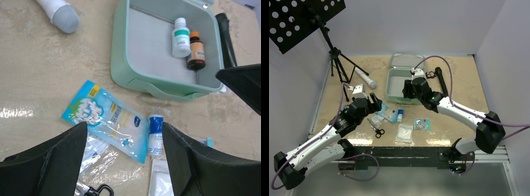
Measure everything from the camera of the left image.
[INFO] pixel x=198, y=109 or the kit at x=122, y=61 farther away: pixel x=198, y=109
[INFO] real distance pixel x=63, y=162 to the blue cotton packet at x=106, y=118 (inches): 8
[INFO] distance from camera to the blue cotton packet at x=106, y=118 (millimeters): 296
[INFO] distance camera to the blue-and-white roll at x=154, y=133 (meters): 0.32
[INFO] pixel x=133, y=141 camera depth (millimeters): 312
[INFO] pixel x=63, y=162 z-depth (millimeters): 95
